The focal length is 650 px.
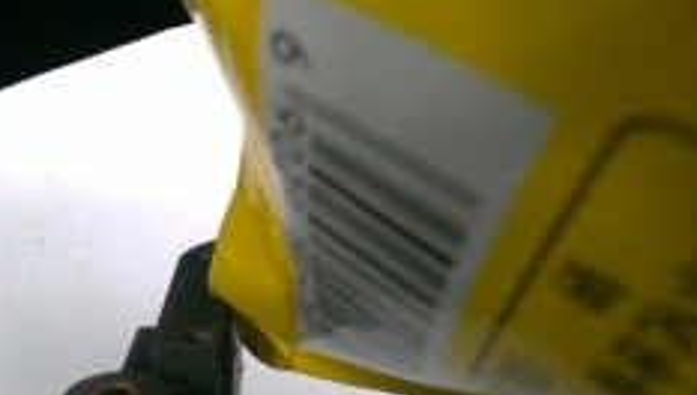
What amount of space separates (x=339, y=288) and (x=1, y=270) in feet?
0.757

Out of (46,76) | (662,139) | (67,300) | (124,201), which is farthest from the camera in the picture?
(46,76)

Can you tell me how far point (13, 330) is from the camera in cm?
22.9

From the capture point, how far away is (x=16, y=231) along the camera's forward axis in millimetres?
267

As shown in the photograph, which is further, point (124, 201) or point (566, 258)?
point (124, 201)

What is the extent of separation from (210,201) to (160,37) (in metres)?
0.145

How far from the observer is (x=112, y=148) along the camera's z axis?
30.4 cm

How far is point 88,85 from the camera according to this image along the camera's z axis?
34.3 centimetres

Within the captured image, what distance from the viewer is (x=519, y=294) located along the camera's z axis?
6.2 centimetres

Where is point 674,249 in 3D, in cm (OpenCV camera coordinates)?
(2.5, 0.4, 5.3)

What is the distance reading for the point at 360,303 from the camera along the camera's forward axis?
2.90 inches

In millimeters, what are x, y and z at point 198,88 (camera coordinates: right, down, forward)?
(-77, -56, 333)

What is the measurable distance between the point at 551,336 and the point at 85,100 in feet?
1.050

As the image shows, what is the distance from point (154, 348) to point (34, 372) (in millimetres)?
170

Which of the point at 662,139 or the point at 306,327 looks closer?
the point at 662,139

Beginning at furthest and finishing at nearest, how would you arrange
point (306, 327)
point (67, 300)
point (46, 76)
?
point (46, 76) → point (67, 300) → point (306, 327)

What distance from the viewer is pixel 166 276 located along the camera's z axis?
0.244 meters

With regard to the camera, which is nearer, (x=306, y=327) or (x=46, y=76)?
(x=306, y=327)

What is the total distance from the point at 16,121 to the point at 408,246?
0.318 meters

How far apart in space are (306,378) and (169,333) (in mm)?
139

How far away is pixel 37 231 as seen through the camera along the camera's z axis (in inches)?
10.48

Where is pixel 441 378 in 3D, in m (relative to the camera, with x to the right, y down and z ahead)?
(0.011, 0.022, 0.079)

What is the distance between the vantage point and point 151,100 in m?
0.329
